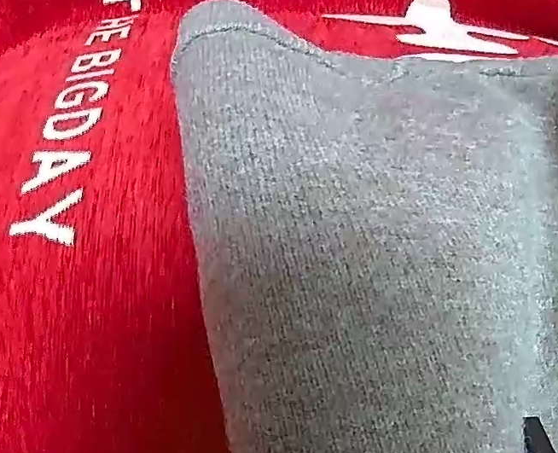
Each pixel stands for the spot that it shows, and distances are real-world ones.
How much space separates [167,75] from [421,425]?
0.275m

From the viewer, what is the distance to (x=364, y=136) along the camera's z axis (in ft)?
0.437

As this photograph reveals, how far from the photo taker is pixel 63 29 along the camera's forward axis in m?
0.394

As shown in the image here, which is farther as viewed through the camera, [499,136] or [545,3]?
[545,3]

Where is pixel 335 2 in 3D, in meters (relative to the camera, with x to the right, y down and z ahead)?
(0.038, -0.183, 0.401)

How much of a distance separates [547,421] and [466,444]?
0.116ft

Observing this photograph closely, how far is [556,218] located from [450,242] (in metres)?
0.043

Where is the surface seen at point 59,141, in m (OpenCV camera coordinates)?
(-0.118, -0.047, 0.261)

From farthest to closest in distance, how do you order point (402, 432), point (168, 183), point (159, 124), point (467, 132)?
point (159, 124)
point (168, 183)
point (467, 132)
point (402, 432)

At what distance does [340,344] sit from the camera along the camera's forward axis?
3.69 inches

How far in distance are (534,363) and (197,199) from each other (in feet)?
0.287

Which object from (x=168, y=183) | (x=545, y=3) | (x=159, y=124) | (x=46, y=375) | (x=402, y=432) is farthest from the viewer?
(x=545, y=3)

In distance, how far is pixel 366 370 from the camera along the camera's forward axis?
0.296ft

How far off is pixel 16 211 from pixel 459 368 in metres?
0.206

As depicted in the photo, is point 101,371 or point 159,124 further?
point 159,124

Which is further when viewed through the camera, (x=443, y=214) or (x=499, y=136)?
(x=499, y=136)

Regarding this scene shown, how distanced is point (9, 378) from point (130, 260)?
0.064 metres

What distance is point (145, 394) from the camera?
15.9 centimetres

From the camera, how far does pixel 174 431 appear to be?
0.495 ft

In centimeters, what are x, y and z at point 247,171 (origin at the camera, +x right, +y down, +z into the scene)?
(-0.8, -1.3, 12.1)

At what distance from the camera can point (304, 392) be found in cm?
8.9

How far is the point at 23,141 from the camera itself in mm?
265

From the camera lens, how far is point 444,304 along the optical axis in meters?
0.099
